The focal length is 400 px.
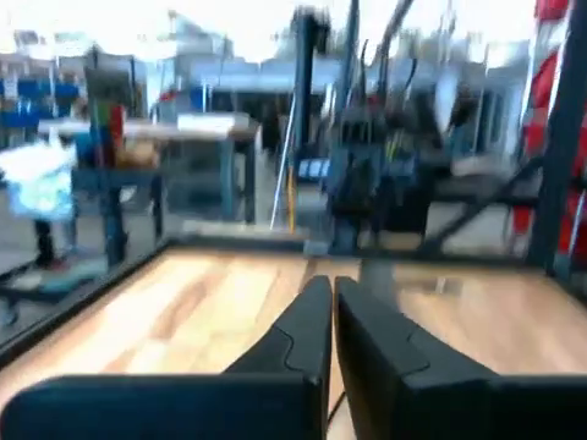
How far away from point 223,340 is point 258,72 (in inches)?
92.13

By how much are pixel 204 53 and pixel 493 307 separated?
2.43m

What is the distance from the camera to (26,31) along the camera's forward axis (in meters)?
2.36

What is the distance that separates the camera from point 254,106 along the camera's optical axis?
2.58m

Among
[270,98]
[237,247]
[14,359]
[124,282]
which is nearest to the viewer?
[14,359]

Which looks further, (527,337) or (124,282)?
(124,282)

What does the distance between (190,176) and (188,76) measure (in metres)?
0.63

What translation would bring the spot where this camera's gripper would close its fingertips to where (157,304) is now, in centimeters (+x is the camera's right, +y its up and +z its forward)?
(-19.6, -9.5, 42.7)

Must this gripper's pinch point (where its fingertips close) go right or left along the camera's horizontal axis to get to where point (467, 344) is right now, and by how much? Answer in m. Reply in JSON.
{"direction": "right", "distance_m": 0.191}

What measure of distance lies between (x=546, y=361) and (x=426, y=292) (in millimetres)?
179

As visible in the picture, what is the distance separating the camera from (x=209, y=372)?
1.333 ft

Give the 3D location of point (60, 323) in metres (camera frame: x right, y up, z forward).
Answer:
(-0.287, -0.127, 0.486)

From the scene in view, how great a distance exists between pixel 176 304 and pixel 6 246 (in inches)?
85.09

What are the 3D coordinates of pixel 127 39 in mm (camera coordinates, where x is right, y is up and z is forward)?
(-1018, 1109, 2435)

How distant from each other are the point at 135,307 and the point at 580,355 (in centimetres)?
54.2

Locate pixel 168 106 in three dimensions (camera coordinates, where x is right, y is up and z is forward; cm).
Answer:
(-80.6, 72.9, 255.7)

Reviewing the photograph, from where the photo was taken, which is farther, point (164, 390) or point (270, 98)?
point (270, 98)

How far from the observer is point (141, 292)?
57.0 centimetres

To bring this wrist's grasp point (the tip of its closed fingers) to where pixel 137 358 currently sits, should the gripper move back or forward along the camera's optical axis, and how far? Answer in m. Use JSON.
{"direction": "forward", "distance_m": 0.319}

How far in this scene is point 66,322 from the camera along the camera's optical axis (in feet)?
1.62

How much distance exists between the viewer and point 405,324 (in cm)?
7.4

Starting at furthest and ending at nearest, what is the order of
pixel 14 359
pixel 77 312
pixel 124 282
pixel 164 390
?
1. pixel 124 282
2. pixel 77 312
3. pixel 14 359
4. pixel 164 390

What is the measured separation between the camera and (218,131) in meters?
2.52

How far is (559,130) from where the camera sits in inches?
25.01

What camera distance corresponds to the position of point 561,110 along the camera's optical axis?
628 millimetres

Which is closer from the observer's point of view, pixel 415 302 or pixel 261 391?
pixel 261 391

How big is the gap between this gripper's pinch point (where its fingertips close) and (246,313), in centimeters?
42.4
